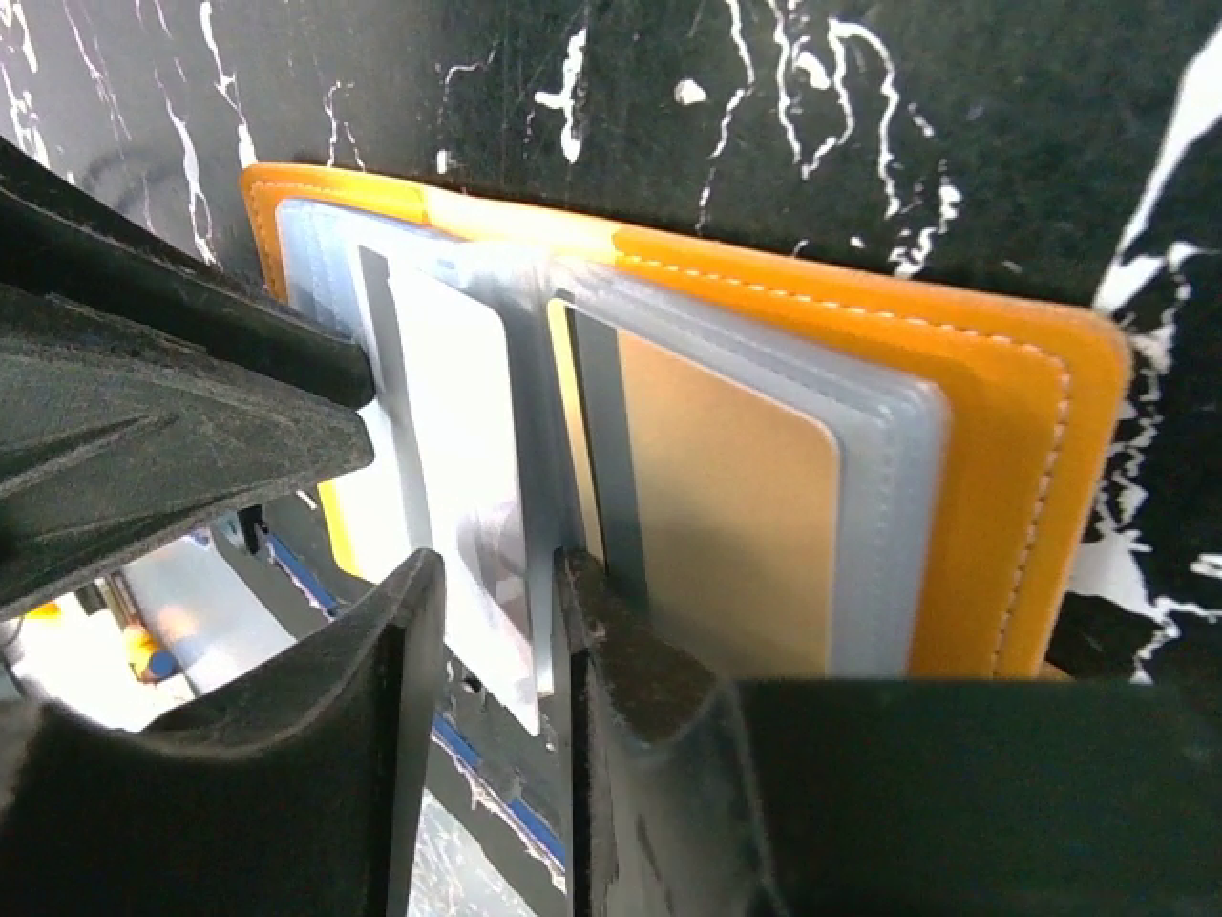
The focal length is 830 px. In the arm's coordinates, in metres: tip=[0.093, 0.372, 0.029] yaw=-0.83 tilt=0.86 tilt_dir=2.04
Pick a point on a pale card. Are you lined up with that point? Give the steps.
Pale card: at (463, 421)
Spot straight below the gripper: (500, 559)
Offset right in the picture ≈ -0.011 m
Offset up in the picture ≈ 0.025 m
Picture right, in the arm's axes = (cos(yaw), sin(yaw)) = (cos(-0.83), sin(-0.83)) = (0.675, -0.738)
Picture up, in the arm's axes = (-sin(yaw), cos(yaw)) = (0.738, 0.675)
Move = offset right × picture right + offset up × picture up = -0.011 × (0.675, -0.738) + 0.025 × (0.738, 0.675) = (0.011, 0.025) m
Goal = tip + move = (0.093, 0.372) + (0.011, 0.025) = (0.104, 0.397) m
Distance to move = √(0.011² + 0.025²) = 0.027 m
Lined up (within 0.02 m)? 0.027 ≥ 0.02, so no
